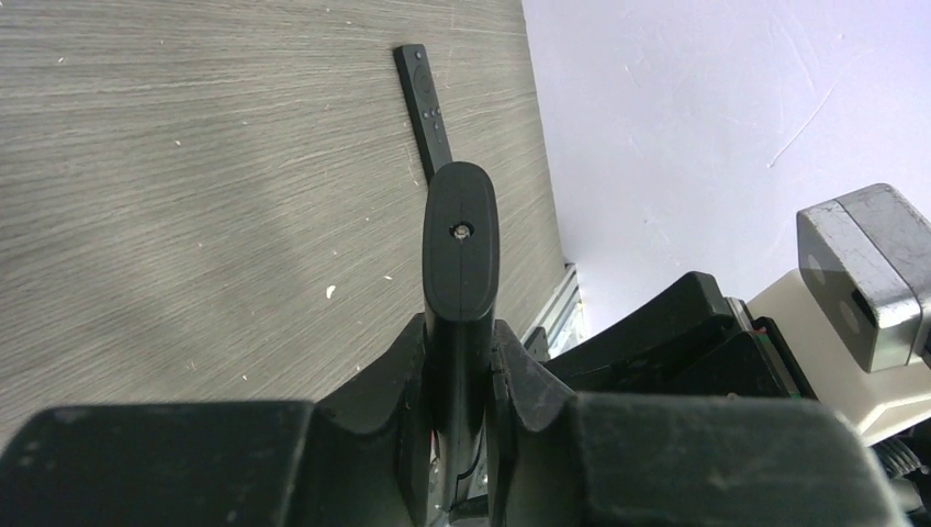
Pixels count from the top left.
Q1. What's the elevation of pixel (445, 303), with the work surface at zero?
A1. approximately 0.197 meters

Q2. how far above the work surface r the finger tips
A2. approximately 0.167 meters

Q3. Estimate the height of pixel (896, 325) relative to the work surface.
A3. approximately 0.280 meters

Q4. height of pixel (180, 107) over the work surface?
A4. approximately 0.000 meters

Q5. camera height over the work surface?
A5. approximately 0.243 meters

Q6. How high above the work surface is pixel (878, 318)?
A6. approximately 0.276 meters

